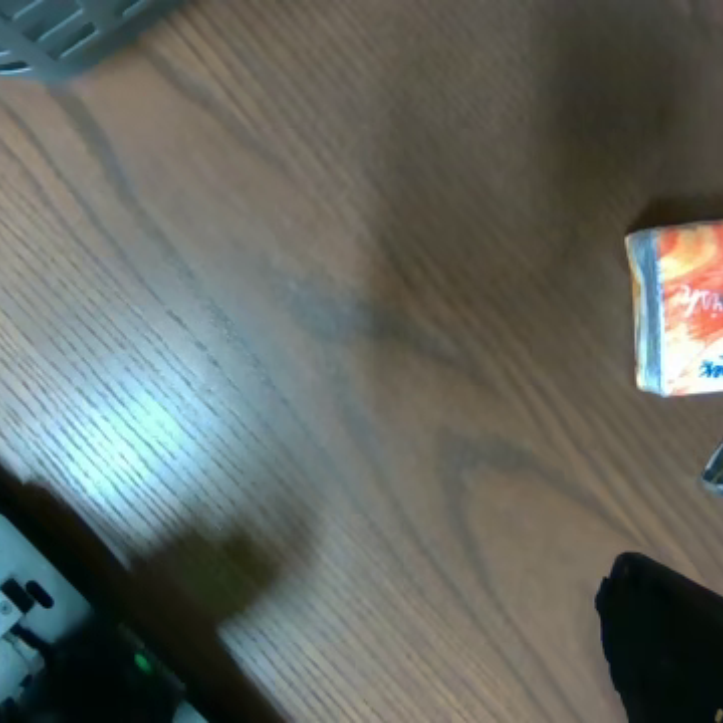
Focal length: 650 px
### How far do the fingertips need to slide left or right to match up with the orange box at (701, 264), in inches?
6.9 inches right

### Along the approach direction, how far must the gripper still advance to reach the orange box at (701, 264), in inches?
Approx. 7.5 inches

